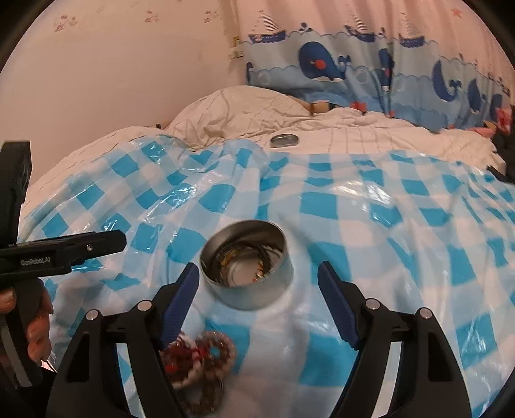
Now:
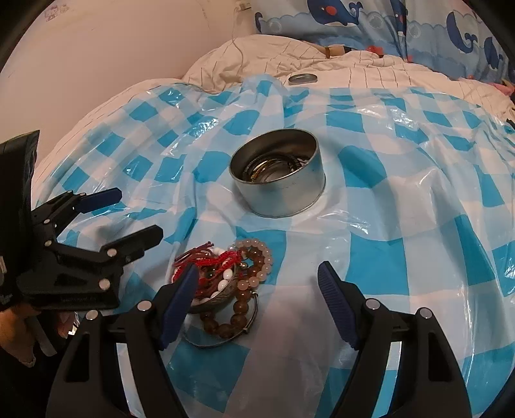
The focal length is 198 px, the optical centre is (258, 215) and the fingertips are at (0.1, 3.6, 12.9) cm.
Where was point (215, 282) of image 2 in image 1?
[185, 369]
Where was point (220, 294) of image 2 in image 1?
[190, 379]
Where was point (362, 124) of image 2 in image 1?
[336, 209]
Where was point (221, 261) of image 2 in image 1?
[191, 353]
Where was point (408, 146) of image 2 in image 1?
[380, 234]
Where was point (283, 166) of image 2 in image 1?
[253, 253]
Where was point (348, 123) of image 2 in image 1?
[321, 209]
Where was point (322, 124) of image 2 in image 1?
[295, 211]
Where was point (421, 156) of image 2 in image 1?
[390, 251]
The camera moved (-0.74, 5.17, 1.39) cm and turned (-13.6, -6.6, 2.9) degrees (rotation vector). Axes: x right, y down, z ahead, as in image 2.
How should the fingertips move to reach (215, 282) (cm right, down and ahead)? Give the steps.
Same point in image 1: (185, 369)
Lens distortion: too large to triangulate
Estimated depth: about 14.1 cm
Right of the camera: about -3.3 cm
Down from the camera: about 5.0 cm
From the fingertips = (right, down, depth) - fingertips = (-3.3, 5.0, 14.1) - (0.1, 3.6, 12.9) = (-3.4, 1.4, 1.2) cm
Would the fingertips close on that exact spot? maybe
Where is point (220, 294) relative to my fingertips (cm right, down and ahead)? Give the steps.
Same point in image 1: (190, 379)
Lens distortion: too large to triangulate
Estimated depth: about 13.1 cm
Right of the camera: about -2.7 cm
Down from the camera: about 5.6 cm
From the fingertips = (right, down, depth) - fingertips = (-2.7, 5.6, 13.1) - (0.1, 3.6, 12.9) = (-2.8, 2.0, 0.2) cm
Would the fingertips close on that exact spot? no
